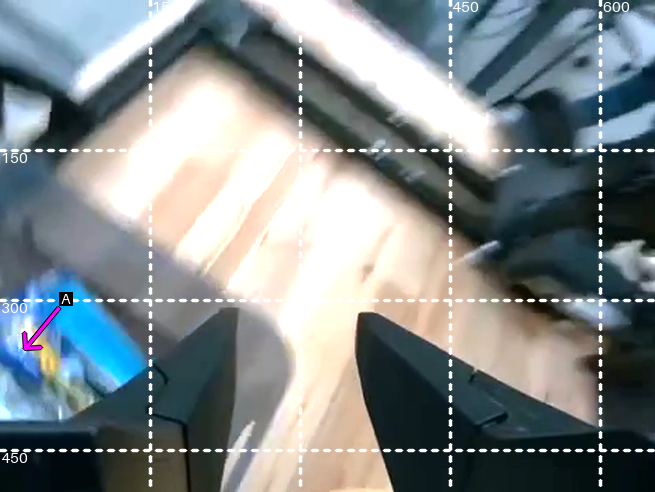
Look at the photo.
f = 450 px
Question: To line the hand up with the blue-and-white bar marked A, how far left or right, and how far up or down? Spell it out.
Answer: left by five inches, then down by three inches

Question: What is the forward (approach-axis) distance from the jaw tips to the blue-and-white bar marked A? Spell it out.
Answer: four inches

